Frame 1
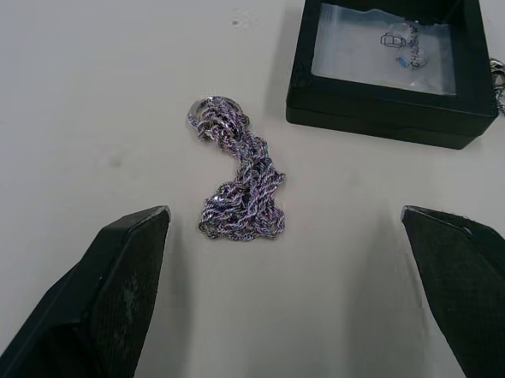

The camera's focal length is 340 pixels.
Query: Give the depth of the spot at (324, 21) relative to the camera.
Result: 13.5 cm.
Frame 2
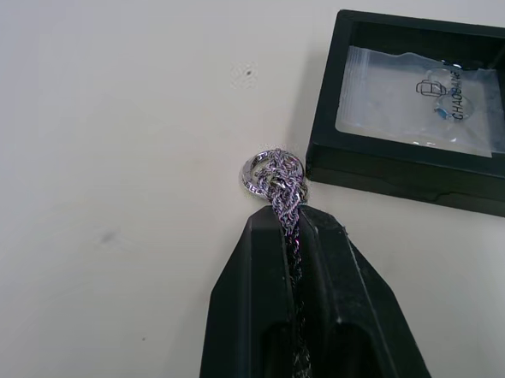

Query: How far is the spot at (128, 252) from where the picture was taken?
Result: 10.1 cm.
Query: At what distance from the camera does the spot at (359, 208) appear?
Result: 10.3 cm.
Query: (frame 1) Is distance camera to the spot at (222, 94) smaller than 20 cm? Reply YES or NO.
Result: YES.
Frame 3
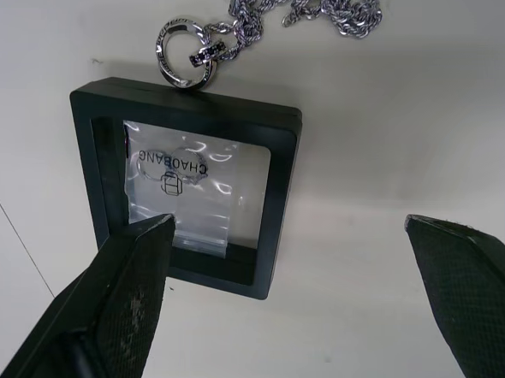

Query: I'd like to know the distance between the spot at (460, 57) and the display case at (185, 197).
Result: 10.3 cm.
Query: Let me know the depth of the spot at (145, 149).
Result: 12.5 cm.
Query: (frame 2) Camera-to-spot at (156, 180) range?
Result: 11.3 cm.
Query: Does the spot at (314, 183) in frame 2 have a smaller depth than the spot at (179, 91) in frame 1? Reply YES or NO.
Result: YES.
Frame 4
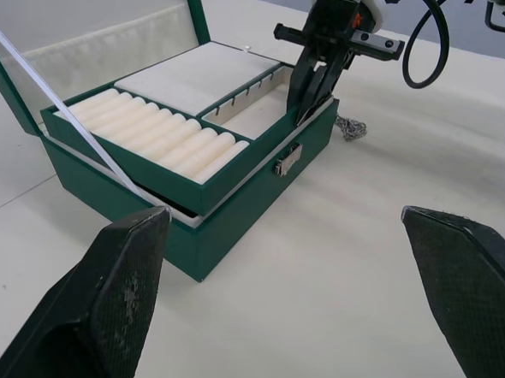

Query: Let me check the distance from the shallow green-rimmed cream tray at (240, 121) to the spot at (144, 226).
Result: 23.8 cm.
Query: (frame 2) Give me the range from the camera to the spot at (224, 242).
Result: 10.0 cm.
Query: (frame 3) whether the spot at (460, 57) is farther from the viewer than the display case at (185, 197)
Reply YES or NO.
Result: NO.
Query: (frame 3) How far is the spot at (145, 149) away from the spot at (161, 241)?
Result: 4.7 cm.
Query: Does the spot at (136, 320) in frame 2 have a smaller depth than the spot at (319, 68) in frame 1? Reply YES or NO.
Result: YES.
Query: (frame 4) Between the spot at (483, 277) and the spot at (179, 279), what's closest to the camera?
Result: The spot at (483, 277).
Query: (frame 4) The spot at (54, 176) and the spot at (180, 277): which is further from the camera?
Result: The spot at (54, 176).
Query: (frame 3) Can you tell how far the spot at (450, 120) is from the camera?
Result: 10.2 cm.
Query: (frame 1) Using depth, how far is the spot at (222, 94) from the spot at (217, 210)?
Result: 5.0 cm.
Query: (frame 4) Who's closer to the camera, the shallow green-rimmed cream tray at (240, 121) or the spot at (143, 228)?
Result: The spot at (143, 228).
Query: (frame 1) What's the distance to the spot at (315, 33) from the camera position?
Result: 12.2 cm.
